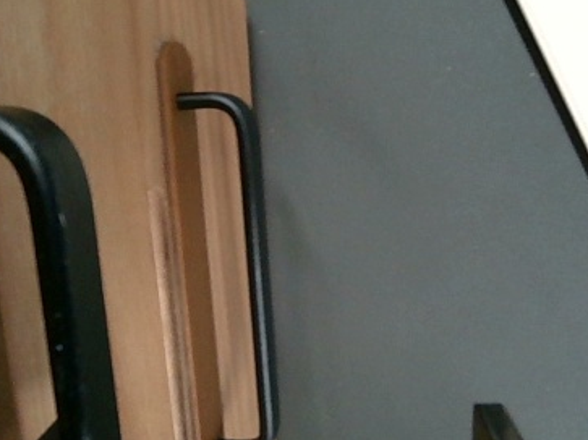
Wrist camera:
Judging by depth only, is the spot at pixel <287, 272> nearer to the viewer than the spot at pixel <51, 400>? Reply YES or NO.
NO.
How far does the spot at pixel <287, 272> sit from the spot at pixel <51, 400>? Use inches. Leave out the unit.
9.6
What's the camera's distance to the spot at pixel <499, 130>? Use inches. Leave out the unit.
14.3
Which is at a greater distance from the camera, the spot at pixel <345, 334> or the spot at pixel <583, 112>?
spot at pixel <345, 334>
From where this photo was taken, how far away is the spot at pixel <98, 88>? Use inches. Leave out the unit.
8.3
